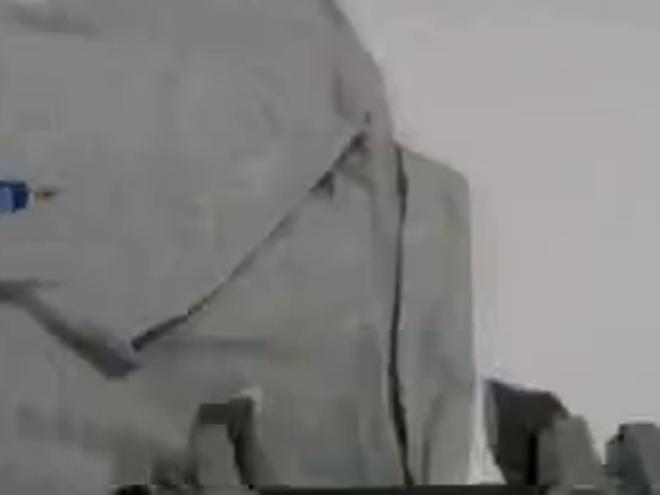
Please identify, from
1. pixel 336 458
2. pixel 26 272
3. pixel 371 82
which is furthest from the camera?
pixel 371 82

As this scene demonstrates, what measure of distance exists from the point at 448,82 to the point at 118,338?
0.27m

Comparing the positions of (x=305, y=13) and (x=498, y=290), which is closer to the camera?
(x=498, y=290)

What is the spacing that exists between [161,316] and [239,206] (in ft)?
0.25

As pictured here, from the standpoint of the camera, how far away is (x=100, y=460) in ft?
0.96

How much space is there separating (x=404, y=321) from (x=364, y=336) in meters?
0.02

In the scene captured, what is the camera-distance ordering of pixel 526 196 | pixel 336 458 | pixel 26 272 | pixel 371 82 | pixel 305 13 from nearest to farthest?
pixel 336 458 < pixel 26 272 < pixel 526 196 < pixel 371 82 < pixel 305 13

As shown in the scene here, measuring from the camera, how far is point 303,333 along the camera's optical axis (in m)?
0.34

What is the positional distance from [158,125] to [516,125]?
20.1 centimetres

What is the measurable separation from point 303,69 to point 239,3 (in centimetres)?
8.5

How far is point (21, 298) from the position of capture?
13.29 inches

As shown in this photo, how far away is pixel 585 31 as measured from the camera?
585mm

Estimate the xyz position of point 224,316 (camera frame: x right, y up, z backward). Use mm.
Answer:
(-43, -28, -347)

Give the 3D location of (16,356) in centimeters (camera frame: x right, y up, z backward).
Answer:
(-11.7, -4.1, -31.7)

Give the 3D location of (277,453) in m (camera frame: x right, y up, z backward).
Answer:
(-0.018, -0.074, -0.304)

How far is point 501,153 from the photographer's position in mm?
459

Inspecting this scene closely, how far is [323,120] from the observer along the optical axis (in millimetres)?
457

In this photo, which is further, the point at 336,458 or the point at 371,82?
the point at 371,82

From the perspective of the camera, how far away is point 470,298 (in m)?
0.37

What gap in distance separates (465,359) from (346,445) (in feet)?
0.22

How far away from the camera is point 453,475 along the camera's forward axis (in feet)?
1.00

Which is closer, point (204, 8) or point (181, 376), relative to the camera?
point (181, 376)

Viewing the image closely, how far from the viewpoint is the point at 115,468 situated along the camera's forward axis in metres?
0.29
